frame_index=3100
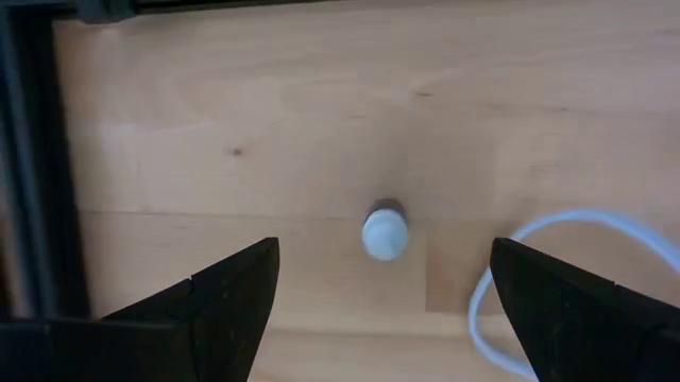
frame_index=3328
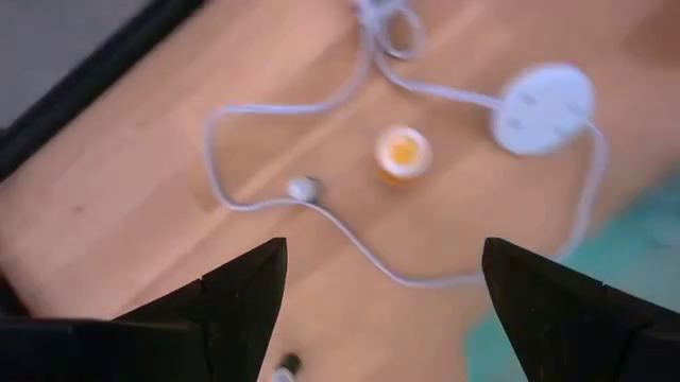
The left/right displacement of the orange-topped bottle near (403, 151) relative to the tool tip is two centimetres to the right.
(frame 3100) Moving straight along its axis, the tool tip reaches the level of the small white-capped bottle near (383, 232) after two centimetres.
